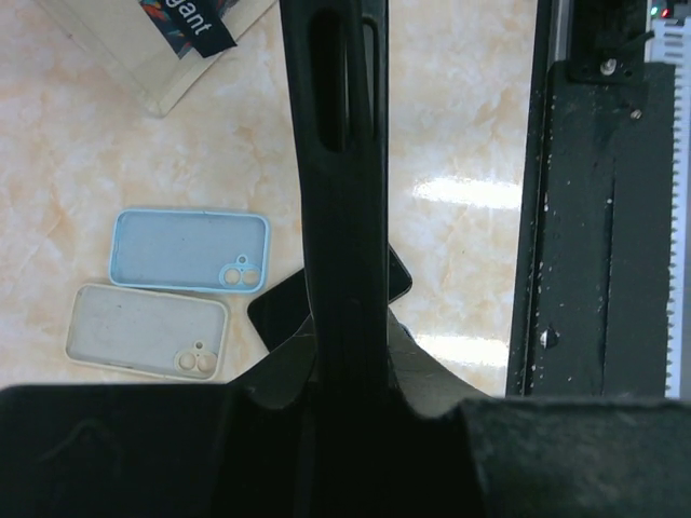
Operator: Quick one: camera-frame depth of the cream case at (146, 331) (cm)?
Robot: I'd estimate 39.7 cm.
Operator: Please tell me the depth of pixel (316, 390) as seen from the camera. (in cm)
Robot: It's about 7.7 cm away.
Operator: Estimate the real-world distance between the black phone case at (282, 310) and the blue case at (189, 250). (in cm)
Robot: Approximately 10.8 cm.
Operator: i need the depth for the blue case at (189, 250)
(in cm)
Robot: 40.4 cm.
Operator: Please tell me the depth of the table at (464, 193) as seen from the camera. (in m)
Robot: Its depth is about 0.404 m.
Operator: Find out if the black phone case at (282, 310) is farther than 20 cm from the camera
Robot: Yes
